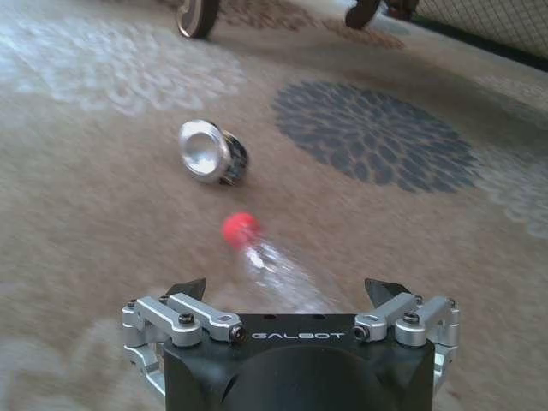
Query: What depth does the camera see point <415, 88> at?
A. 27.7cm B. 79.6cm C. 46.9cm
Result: B. 79.6cm
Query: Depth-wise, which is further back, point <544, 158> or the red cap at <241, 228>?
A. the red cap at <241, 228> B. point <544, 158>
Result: B. point <544, 158>
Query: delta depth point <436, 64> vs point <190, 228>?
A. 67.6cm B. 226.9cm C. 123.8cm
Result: A. 67.6cm
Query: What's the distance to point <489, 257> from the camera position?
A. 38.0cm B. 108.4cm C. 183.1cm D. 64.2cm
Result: A. 38.0cm
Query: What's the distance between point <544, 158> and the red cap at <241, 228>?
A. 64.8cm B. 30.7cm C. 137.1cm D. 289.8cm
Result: A. 64.8cm
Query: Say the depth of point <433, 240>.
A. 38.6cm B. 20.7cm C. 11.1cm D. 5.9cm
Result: A. 38.6cm
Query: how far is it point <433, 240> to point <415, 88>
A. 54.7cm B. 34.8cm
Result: A. 54.7cm
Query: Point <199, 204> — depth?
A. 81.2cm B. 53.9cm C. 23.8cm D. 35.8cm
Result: D. 35.8cm
